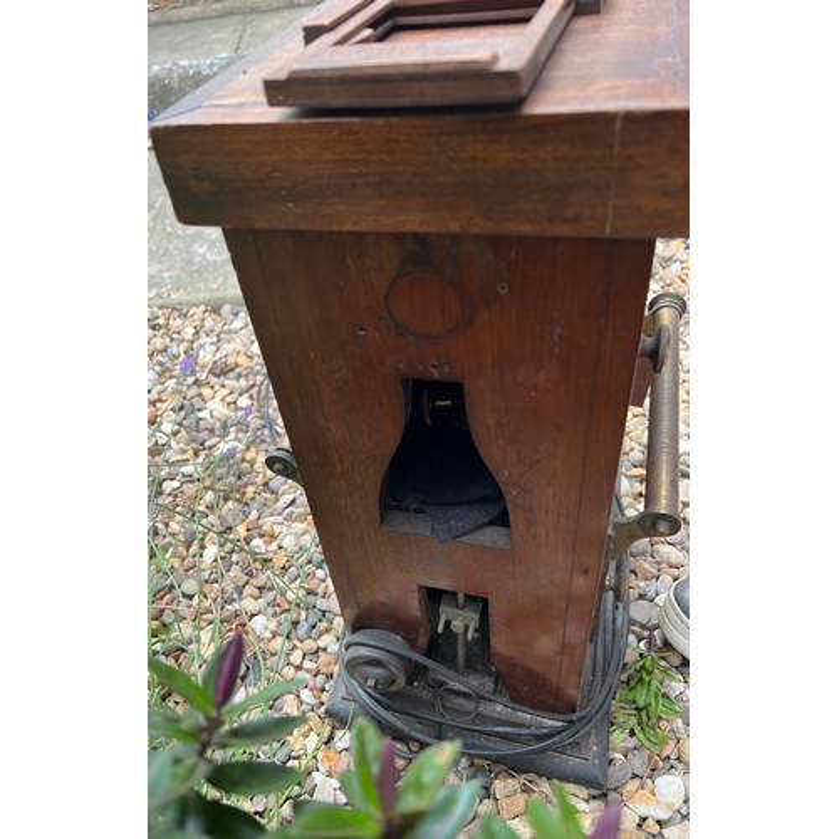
Input: How far away from the viewer does the small green plant sprout at (645, 700) sit? Reply in plain English.
Output: Close to 38.3 inches.
Input: Depth ordering question: the dark stained wood panel at (512, 406) in front of the green leaf at (366, 766) relative to the camera? Yes or no?
Output: No.
Input: What's the 3D distance the small green plant sprout at (645, 700) to the dark stained wood panel at (512, 406)? Reply in plain English.
Output: The distance is about 16.3 inches.
Input: How far is the brass rod at (665, 418) from where the picture was taken? Reply in plain English.
Output: 35.4 inches or so.
